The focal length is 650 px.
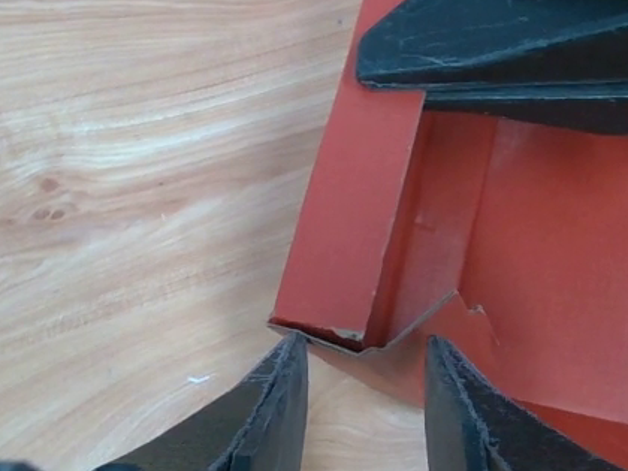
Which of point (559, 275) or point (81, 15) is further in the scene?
point (81, 15)

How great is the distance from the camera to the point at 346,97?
0.548ft

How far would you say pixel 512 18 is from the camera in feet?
0.497

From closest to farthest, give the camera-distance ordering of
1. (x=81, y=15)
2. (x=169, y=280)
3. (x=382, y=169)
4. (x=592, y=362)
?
(x=382, y=169)
(x=592, y=362)
(x=169, y=280)
(x=81, y=15)

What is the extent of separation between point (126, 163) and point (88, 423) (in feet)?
0.293

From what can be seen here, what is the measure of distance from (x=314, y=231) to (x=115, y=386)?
0.322 feet

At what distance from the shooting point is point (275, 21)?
0.255m

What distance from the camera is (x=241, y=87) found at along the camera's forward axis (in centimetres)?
24.6

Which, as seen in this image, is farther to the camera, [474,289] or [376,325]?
[474,289]

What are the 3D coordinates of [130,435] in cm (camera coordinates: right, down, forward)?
(-5.8, 6.4, 20.9)

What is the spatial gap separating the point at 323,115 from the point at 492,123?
0.062 metres

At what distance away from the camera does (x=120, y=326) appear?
21.9cm

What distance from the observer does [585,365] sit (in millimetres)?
201

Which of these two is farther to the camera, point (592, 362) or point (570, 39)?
point (592, 362)

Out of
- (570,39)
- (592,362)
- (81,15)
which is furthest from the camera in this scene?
(81,15)

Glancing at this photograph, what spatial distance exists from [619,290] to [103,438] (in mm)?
173

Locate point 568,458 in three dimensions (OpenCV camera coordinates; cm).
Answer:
(3.3, 2.8, 7.8)

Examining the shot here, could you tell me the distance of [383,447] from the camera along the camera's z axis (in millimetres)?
210

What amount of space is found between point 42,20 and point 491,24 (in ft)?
0.571

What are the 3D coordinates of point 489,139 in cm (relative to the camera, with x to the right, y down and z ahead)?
(6.1, -3.3, 22.3)

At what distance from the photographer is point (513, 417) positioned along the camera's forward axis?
9.5cm

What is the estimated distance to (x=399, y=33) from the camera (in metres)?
0.160

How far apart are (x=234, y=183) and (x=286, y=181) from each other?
0.061ft
